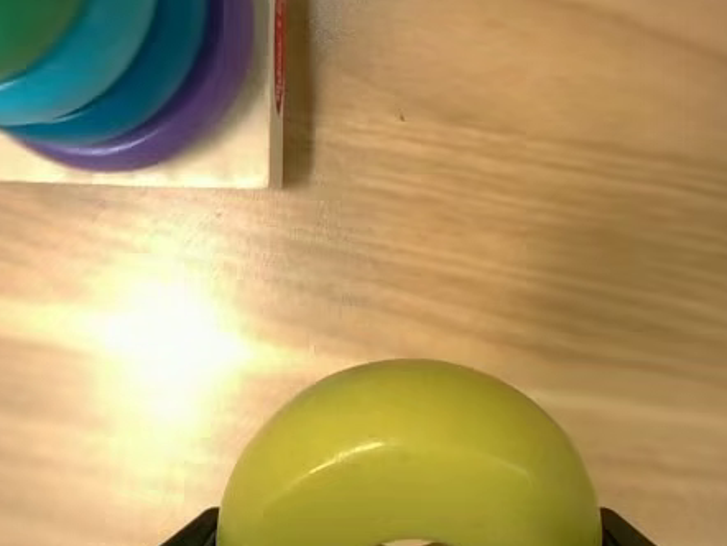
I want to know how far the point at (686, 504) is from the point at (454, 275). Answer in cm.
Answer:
10.5 cm
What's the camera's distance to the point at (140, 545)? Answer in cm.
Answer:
21.7 cm
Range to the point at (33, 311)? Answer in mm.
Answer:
213 mm
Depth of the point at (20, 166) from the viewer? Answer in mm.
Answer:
188 mm
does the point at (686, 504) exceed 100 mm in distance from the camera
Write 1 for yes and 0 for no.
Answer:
1
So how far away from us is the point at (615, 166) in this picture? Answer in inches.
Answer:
7.3 in
